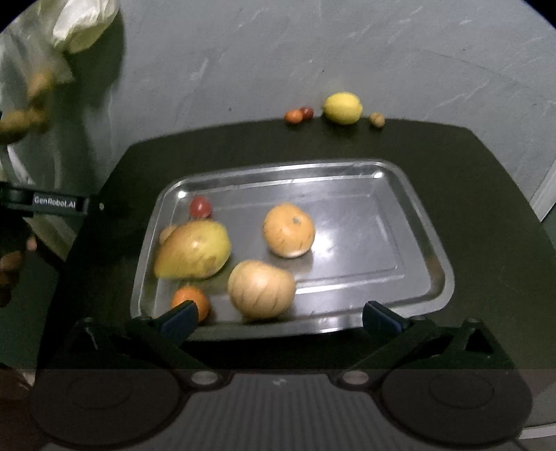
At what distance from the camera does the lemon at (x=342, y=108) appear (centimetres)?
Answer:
~32.1 centimetres
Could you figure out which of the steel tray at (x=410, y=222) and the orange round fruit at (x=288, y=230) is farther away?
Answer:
The steel tray
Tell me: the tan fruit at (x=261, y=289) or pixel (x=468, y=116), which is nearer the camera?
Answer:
The tan fruit at (x=261, y=289)
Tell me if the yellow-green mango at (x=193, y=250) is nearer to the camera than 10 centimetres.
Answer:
No
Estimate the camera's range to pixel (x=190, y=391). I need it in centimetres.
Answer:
~4.9 centimetres
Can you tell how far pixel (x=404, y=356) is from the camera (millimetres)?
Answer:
~67 millimetres
